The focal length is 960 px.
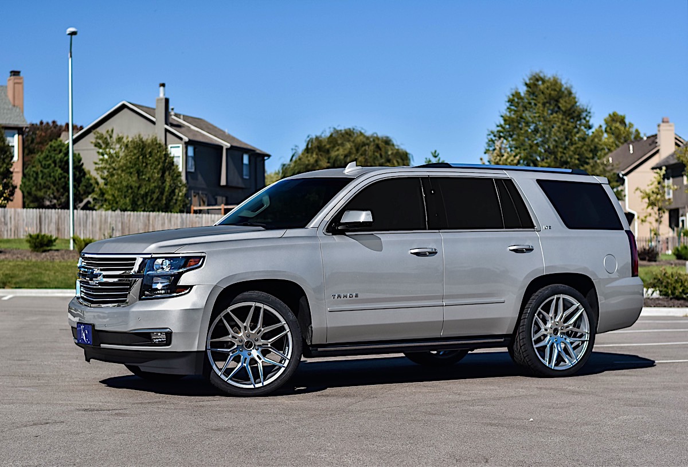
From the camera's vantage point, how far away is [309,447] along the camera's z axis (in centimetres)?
624

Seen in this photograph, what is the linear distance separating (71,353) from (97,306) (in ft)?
12.9

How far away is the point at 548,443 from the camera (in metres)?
6.48

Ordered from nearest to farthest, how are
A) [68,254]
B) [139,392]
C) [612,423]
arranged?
[612,423], [139,392], [68,254]

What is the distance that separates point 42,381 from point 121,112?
5866 cm

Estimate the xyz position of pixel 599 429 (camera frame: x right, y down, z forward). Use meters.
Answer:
(1.86, 1.43, 6.96)

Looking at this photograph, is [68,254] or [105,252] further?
[68,254]

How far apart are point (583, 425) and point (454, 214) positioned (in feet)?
9.72

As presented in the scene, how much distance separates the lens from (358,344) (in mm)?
8828

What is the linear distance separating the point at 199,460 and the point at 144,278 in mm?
2562

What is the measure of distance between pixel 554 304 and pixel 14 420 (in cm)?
542

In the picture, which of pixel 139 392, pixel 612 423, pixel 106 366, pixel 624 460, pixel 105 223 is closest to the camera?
pixel 624 460

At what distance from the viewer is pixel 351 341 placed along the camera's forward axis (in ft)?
28.8

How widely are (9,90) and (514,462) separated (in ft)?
206

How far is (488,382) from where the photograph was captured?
31.0 ft

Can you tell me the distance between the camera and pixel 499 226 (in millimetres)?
9703

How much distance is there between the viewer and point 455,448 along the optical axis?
246 inches

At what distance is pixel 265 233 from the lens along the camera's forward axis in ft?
28.1

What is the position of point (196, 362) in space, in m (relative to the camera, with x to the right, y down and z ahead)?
(-1.25, 1.09, 8.12)

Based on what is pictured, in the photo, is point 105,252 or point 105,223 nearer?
point 105,252

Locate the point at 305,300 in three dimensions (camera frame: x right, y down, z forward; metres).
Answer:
(-0.35, 0.61, 8.68)

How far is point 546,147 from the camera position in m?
73.6
